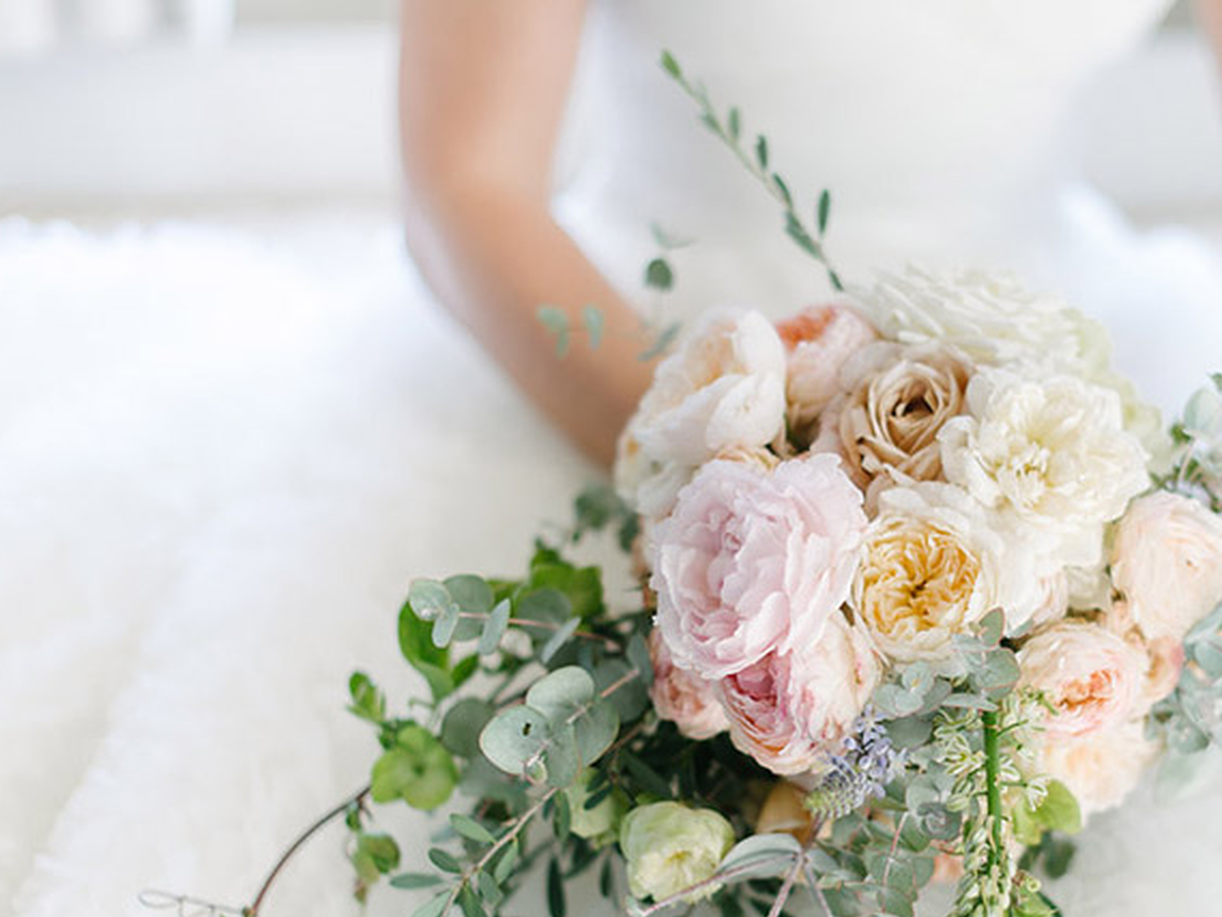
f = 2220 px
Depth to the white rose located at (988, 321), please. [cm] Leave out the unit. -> 92.5
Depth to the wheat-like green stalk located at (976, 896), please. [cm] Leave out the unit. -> 84.1
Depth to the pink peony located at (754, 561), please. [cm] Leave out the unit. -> 82.0
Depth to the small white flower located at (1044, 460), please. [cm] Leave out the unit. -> 86.5
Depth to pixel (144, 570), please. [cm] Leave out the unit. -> 116.8
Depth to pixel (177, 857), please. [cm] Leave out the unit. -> 100.1
